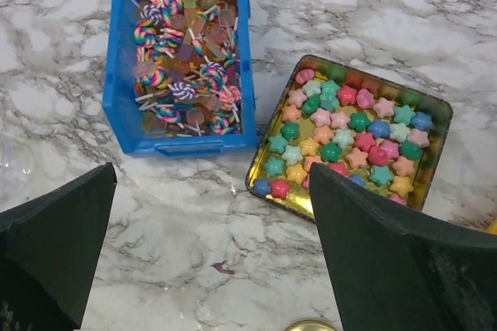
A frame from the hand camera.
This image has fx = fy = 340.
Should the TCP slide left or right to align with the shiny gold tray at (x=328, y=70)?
right
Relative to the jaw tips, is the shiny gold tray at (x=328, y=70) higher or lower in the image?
higher
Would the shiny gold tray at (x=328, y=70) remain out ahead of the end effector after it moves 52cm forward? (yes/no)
no
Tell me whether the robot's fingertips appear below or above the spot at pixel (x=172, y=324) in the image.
above
